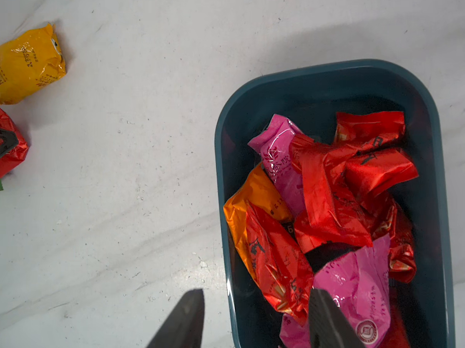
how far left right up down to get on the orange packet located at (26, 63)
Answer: left: 10.7 inches / up: 1.8 inches
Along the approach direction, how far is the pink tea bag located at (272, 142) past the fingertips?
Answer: 5.8 inches
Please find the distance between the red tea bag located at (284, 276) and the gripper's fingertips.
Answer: 3.8 inches
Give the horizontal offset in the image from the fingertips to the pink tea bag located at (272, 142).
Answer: right: 0.4 inches
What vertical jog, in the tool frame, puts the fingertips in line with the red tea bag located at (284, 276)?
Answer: down: 2.6 inches
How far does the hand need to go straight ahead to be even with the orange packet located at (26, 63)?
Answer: 9.8 inches
